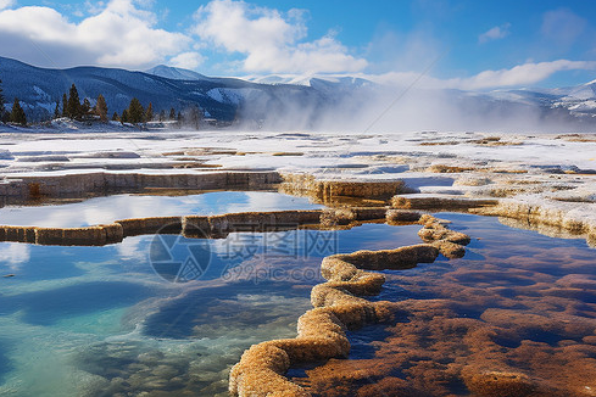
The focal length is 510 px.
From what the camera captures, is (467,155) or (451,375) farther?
(467,155)

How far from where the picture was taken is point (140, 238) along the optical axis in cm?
1129

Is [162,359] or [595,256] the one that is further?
[595,256]

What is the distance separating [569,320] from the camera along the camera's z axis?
6689 mm

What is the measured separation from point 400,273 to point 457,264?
1.24 meters

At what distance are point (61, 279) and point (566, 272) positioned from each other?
28.6 ft

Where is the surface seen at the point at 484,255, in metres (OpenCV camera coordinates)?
(3.56, 1.13, 10.21)

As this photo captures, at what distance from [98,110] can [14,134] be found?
1233 inches

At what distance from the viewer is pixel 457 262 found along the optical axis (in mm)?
9640

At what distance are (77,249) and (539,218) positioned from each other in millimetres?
11124

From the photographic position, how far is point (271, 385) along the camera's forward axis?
444 centimetres

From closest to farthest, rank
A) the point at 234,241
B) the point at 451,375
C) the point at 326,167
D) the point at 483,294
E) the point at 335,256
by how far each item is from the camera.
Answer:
the point at 451,375 < the point at 483,294 < the point at 335,256 < the point at 234,241 < the point at 326,167

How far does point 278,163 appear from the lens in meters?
22.1

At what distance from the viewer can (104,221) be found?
40.0ft

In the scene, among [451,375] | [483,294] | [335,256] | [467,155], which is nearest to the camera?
[451,375]

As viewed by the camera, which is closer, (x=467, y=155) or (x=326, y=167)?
(x=326, y=167)

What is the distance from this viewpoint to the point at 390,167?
2071cm

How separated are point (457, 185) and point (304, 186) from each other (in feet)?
16.5

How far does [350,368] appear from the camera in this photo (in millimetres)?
5130

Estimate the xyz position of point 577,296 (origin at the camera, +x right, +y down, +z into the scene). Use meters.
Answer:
(4.00, 1.45, 7.71)

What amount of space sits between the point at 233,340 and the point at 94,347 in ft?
5.69

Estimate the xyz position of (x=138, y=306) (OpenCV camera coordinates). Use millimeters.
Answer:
(-2421, 1631, 7365)

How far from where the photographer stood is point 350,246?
11.0 meters
